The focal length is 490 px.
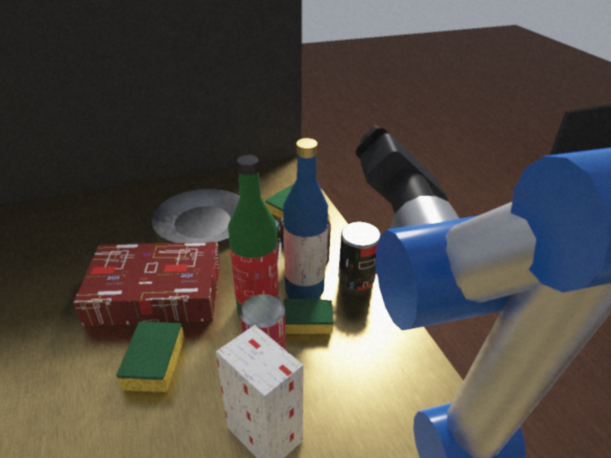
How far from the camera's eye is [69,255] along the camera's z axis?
0.995 m

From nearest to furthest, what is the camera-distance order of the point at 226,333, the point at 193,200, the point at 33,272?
1. the point at 226,333
2. the point at 33,272
3. the point at 193,200

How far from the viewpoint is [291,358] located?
1.923 ft

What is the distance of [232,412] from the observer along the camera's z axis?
25.57 inches

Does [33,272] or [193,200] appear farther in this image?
[193,200]

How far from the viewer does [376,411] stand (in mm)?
715

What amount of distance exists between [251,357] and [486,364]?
0.954 ft

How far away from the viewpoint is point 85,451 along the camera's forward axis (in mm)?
665

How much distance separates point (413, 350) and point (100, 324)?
0.533 metres

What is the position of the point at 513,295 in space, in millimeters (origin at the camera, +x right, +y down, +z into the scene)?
(152, 48, 352)

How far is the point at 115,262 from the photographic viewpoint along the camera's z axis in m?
0.894

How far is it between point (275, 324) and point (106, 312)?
319mm

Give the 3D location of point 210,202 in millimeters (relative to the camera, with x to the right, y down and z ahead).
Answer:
(-220, -62, 1143)

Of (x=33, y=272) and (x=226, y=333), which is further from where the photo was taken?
(x=33, y=272)

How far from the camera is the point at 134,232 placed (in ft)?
3.475

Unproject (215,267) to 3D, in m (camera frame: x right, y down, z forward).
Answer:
(-0.167, 0.071, 0.914)

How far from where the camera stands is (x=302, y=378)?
1.935ft

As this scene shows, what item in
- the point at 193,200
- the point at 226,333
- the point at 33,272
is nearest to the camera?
the point at 226,333

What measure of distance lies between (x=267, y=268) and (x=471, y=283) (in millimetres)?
483

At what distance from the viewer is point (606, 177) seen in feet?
0.813

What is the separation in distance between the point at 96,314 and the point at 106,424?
20.0cm

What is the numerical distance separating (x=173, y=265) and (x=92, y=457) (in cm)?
33.7
